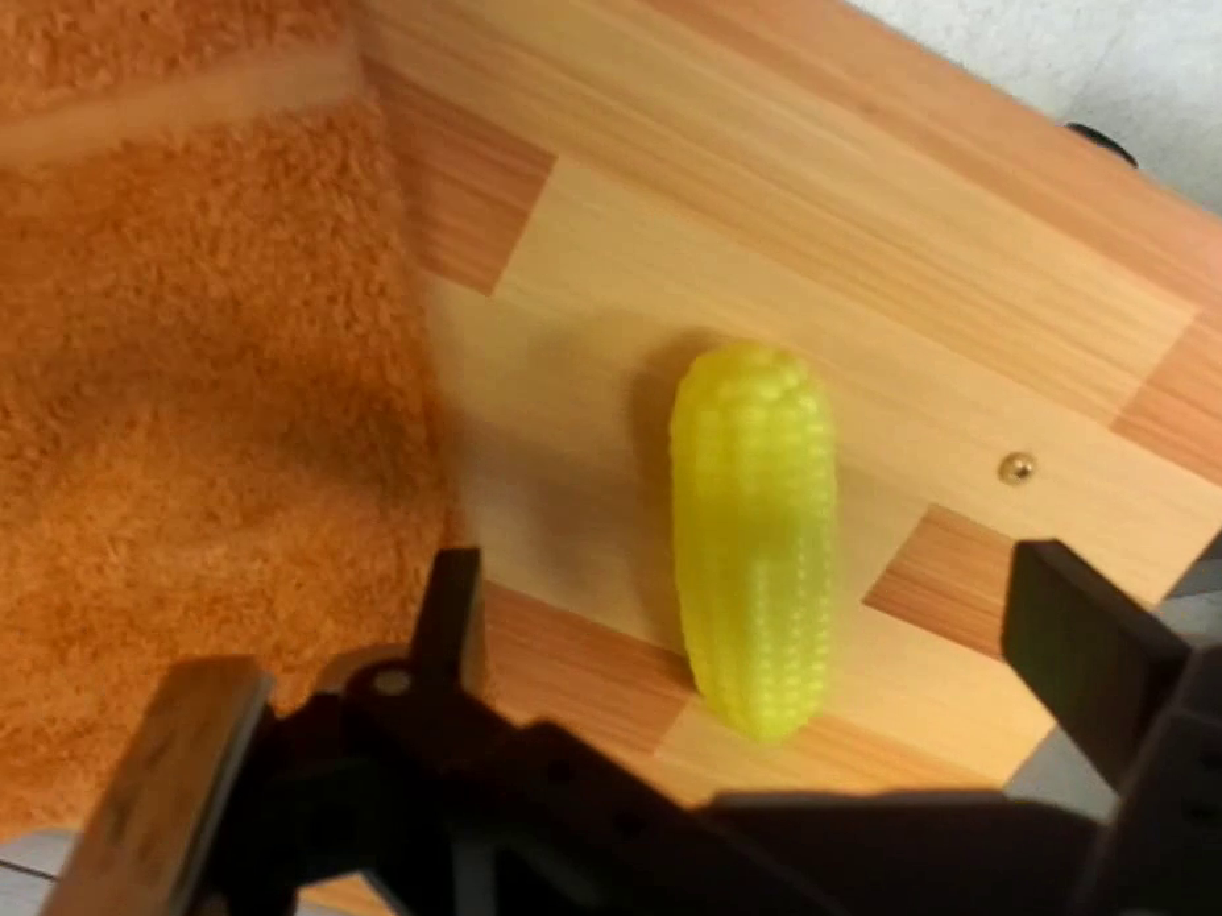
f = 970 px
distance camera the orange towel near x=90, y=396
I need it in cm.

18.1

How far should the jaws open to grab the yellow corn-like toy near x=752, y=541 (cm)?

3.5

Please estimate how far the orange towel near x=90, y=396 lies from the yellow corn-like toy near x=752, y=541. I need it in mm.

131

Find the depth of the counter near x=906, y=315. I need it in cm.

20.8

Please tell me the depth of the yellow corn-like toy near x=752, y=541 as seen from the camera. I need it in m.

0.199

